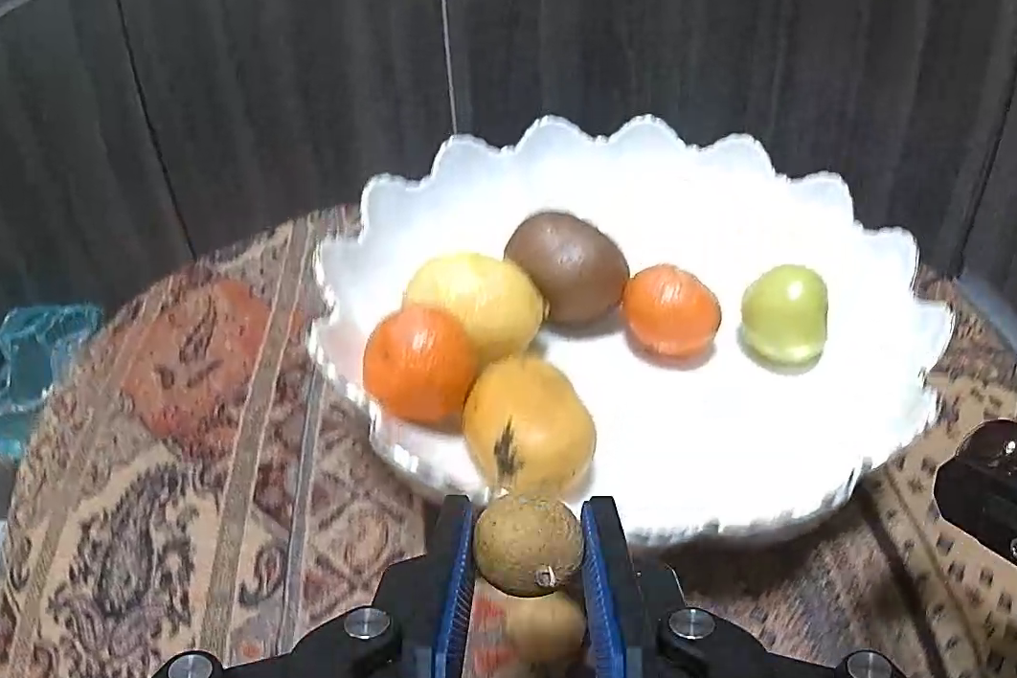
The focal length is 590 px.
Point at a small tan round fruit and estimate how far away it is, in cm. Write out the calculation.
Position in the image: (526, 535)
Edge pixels: (528, 496), (528, 597)
Apparent size = 597 − 496 = 101 px
Physical size ≈ 2.0 cm
Depth = focal length × physical size ÷ apparent size = 590 × 2.0 ÷ 101 = 11.7 cm
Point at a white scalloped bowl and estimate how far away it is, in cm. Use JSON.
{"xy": [734, 449], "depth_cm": 24.5}
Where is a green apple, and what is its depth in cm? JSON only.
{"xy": [786, 303], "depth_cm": 25.4}
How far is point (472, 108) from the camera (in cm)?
68.9
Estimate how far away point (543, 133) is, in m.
0.350
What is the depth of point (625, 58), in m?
0.666
